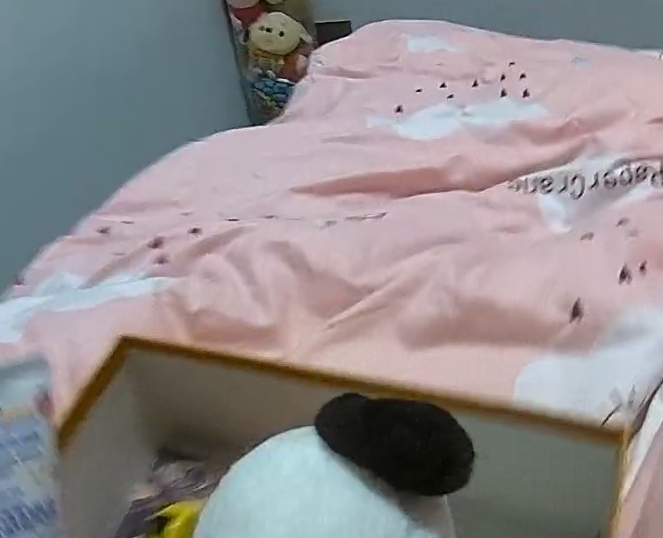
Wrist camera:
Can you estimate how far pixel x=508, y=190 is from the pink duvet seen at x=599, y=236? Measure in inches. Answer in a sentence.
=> My estimate is 7.8 in.
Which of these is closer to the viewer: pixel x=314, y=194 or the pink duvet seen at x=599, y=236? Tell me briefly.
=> Looks like the pink duvet seen at x=599, y=236.
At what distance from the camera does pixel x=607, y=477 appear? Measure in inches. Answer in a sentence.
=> I'd estimate 12.0 in.
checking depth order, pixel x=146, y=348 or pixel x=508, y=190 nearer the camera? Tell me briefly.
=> Pixel x=146, y=348, it seems.
